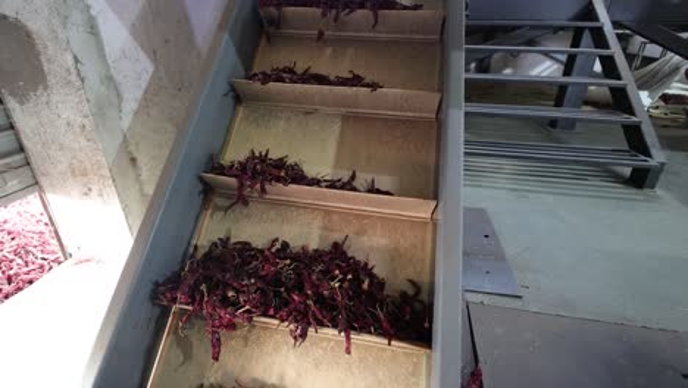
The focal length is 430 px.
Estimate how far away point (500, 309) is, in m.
1.21
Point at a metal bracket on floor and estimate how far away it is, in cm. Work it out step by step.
Position in the image: (485, 257)
Edges: (468, 207), (497, 294)
Size in the image = √((497 - 468)² + (294 - 207)²) = 92 px
Actual size ≈ 29.1 cm
Distance from the camera = focal length · actual size / size in the image = 430 · 29.1 / 92 = 136.0 cm
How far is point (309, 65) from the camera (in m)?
1.17
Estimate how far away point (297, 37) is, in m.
1.20
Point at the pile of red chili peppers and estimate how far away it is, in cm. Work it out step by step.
Position in the image: (294, 291)
Edges: (159, 285), (430, 309)
Size in the image = √((430 - 159)² + (309 - 285)²) = 272 px
Actual size ≈ 54.8 cm
Distance from the camera = focal length · actual size / size in the image = 430 · 54.8 / 272 = 86.6 cm
